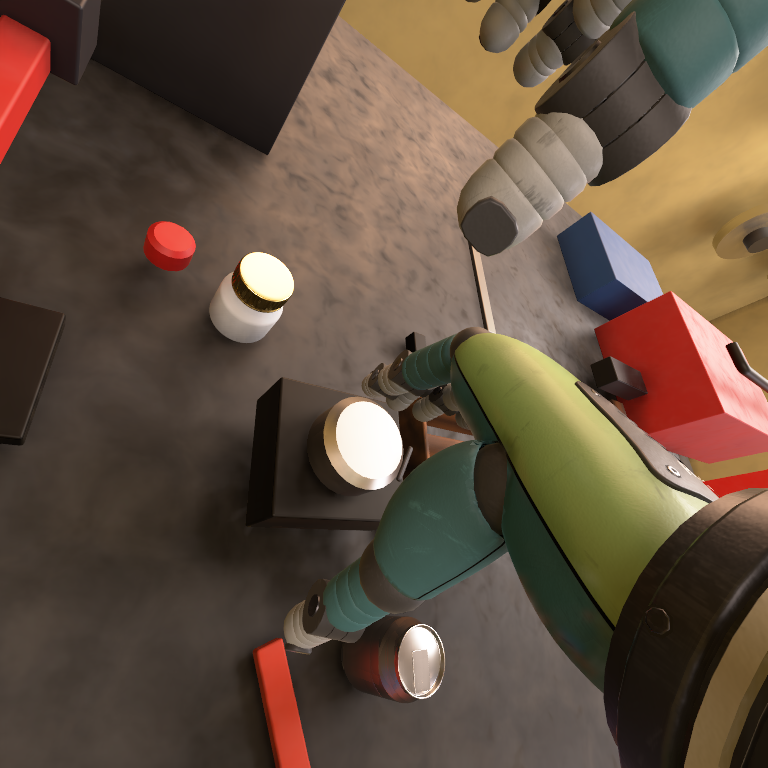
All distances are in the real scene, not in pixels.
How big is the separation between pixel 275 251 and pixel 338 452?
0.898 feet

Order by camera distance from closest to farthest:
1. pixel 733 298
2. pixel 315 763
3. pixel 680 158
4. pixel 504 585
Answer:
1. pixel 315 763
2. pixel 504 585
3. pixel 680 158
4. pixel 733 298

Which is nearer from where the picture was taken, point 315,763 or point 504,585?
point 315,763

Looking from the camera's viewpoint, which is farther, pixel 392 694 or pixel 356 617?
pixel 392 694

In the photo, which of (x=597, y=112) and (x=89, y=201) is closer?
(x=597, y=112)

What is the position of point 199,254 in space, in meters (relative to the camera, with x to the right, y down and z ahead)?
(-0.174, -0.122, 0.388)

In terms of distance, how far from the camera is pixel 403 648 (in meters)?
0.281

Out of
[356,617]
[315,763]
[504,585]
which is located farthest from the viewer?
[504,585]

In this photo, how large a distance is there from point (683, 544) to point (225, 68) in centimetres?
52.9

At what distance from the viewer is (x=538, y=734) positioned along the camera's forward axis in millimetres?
409

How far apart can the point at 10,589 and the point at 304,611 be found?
0.207 meters

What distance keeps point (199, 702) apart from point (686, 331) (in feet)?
2.970

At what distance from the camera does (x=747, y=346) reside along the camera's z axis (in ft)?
10.886

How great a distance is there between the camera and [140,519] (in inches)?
11.04

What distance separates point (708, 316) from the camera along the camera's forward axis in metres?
3.508

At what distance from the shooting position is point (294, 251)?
46.3cm

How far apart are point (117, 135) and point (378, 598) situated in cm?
46.8

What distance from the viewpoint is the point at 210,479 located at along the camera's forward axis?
31.7cm

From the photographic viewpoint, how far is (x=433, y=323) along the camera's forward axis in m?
0.569

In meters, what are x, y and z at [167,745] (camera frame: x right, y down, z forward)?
(-0.129, 0.216, 0.245)

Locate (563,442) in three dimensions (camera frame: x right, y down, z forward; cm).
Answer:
(3.7, 1.2, 8.6)

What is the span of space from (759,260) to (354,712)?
152.46 inches

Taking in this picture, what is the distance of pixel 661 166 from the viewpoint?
7.140ft
